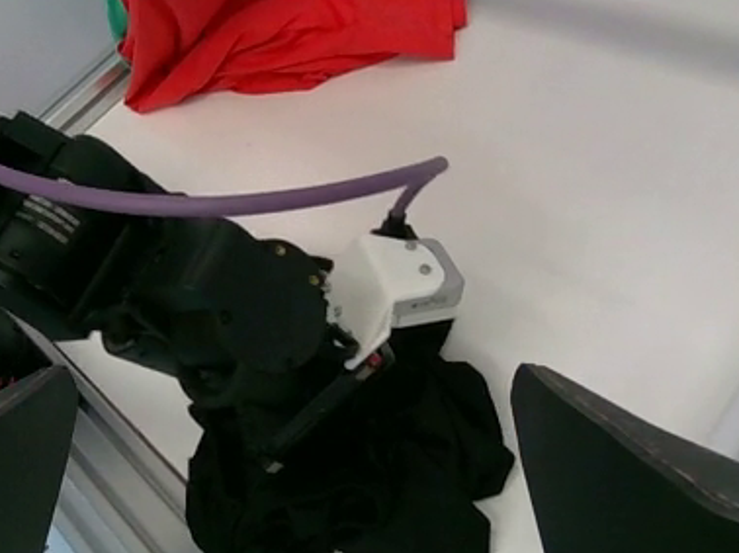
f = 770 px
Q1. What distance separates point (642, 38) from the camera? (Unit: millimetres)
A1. 680

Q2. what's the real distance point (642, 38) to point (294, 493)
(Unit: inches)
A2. 19.3

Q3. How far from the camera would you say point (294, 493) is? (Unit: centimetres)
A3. 46.0

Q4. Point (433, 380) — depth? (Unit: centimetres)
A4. 49.4

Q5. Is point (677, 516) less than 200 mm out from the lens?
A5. yep

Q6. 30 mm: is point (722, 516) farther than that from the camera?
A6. yep

